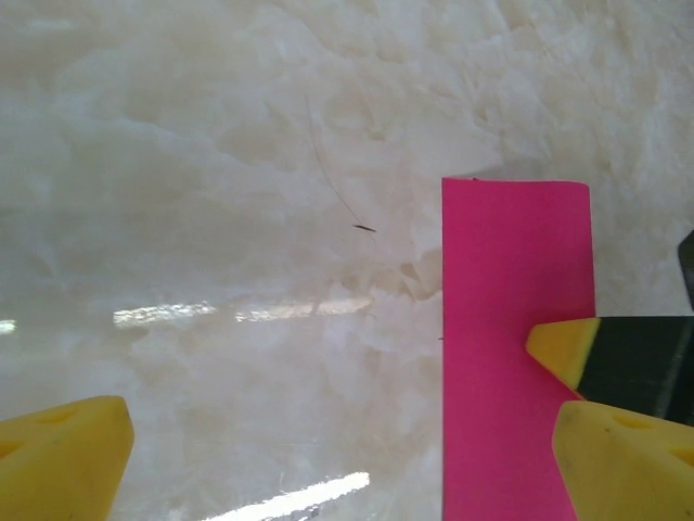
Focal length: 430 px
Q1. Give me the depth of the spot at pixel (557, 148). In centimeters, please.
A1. around 30.3 centimeters

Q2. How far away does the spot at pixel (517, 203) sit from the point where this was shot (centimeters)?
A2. around 27.2 centimeters

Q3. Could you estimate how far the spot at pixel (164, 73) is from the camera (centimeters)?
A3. around 16.1 centimeters

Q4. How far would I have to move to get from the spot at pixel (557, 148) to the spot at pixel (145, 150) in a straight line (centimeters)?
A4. around 27.4 centimeters

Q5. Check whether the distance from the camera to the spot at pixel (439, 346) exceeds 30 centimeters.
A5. no

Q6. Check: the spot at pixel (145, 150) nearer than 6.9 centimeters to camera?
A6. no

